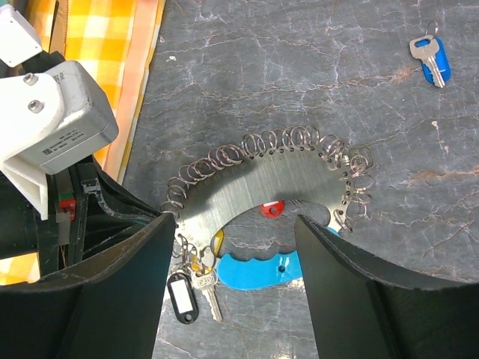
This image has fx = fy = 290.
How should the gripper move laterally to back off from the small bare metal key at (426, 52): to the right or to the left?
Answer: left
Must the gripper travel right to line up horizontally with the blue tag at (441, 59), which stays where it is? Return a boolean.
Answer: true
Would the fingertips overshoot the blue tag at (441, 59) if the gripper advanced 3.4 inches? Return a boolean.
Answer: false
